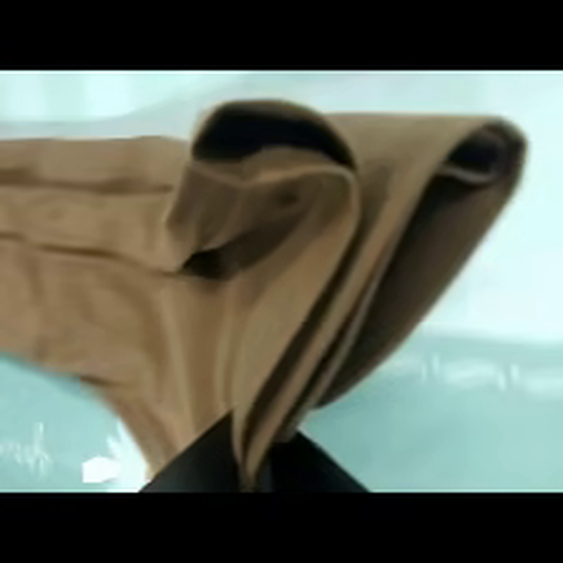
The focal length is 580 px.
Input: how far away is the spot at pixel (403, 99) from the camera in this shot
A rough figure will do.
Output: 263 mm
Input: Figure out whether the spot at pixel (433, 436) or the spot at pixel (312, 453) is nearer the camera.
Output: the spot at pixel (312, 453)
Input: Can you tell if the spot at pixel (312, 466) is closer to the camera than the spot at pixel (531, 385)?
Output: yes
